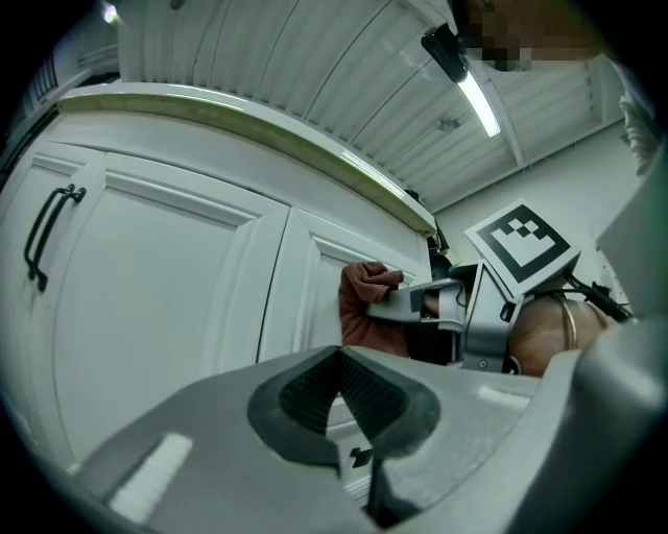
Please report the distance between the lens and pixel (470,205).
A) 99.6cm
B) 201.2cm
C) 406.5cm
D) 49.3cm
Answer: B
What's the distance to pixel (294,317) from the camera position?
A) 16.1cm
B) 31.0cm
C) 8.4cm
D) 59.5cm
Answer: A
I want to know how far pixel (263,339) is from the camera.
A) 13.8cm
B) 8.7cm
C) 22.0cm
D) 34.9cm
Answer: A
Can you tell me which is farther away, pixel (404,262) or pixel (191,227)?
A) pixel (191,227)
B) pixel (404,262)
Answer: B
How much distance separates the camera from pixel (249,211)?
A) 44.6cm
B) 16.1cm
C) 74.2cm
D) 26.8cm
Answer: B
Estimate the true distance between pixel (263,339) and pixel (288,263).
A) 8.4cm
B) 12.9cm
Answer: A
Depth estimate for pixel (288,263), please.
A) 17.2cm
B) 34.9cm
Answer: A
